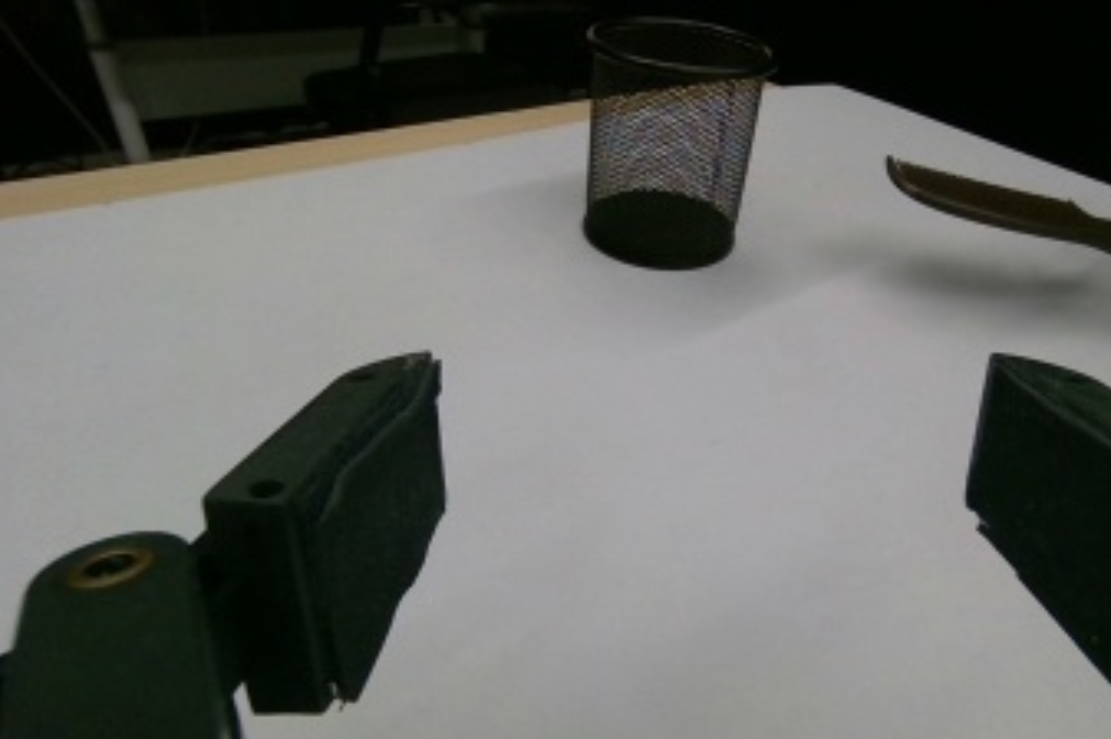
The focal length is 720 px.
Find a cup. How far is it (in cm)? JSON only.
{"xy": [680, 70], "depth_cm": 30.0}
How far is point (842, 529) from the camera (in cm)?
24.1
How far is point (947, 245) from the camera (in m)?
0.43
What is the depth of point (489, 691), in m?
0.18
